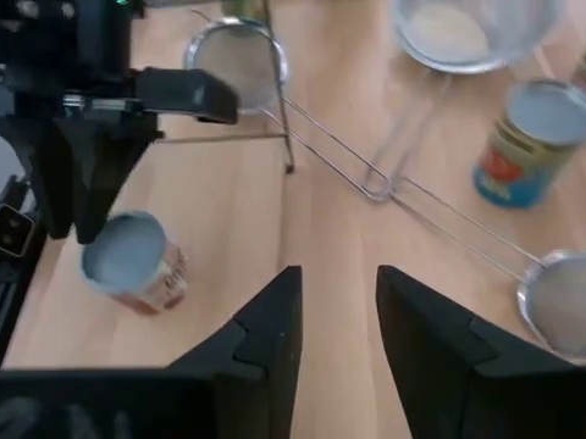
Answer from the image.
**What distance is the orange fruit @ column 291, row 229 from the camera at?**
no orange fruit in view

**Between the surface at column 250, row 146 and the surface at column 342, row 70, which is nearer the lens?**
the surface at column 250, row 146

